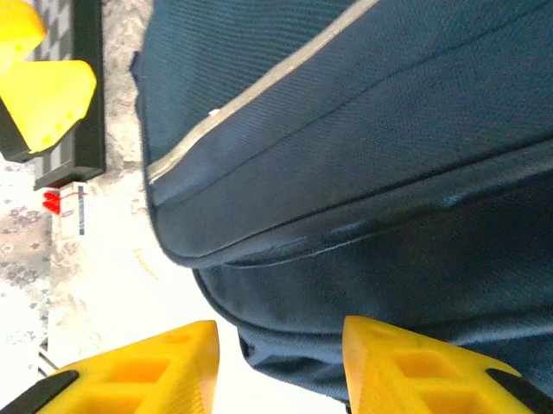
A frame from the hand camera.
how far is it pixel (x=374, y=398) to pixel (x=397, y=298)
(in metres) Straight line: 0.038 m.
how far is it pixel (x=418, y=354) to pixel (x=282, y=86)
(in metres) Straight line: 0.092 m.
how far is it pixel (x=149, y=239) to pixel (x=17, y=228)
(in metres) Straight line: 0.399 m.
If I'm looking through this camera, how far away is pixel (x=343, y=128), in metres? Pixel (x=343, y=128) sits about 0.104 m away.
